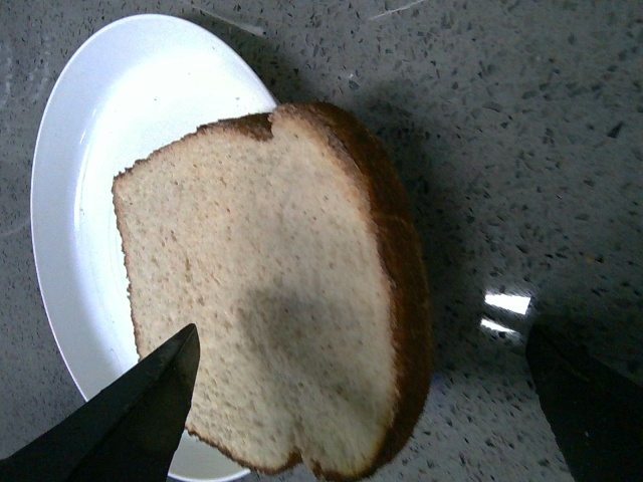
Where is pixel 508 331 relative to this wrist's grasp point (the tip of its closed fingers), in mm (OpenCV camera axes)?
(42, 0, 5)

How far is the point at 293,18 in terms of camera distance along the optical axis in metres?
0.13

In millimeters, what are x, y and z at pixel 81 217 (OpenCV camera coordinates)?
(-128, -15, 211)

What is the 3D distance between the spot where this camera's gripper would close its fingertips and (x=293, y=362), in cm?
1.7

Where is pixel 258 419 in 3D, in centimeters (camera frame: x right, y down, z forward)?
(-1.8, 4.9, 11.4)

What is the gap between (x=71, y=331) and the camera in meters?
0.21

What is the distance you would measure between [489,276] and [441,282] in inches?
0.52

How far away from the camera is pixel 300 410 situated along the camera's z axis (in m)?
0.10

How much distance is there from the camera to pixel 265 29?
13.7 centimetres

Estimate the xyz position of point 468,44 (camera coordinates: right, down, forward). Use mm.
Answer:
(38, -52, 103)

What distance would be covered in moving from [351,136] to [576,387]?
0.233ft

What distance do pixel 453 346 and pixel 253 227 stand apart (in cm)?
6.6

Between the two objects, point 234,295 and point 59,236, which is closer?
point 234,295

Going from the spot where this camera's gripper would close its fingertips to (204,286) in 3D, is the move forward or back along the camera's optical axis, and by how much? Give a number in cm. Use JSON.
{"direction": "forward", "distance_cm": 2.9}

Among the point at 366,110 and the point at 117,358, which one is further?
the point at 117,358

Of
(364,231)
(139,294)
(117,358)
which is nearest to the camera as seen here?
(364,231)

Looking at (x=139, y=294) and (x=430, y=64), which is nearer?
(x=430, y=64)

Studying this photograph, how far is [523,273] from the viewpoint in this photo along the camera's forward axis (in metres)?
0.10

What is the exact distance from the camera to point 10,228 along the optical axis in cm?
27.4

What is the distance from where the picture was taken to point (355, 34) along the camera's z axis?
0.12m

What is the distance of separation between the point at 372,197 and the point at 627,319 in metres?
0.07

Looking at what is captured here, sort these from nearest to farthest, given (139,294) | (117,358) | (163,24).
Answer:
(163,24), (139,294), (117,358)

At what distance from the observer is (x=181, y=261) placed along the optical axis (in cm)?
13.8

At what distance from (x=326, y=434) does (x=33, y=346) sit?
0.27 meters

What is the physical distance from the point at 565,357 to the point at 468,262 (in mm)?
33

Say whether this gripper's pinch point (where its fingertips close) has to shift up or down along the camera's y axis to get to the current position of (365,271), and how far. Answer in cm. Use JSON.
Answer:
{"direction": "up", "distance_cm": 1.7}

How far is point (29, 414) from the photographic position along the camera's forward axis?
0.954ft
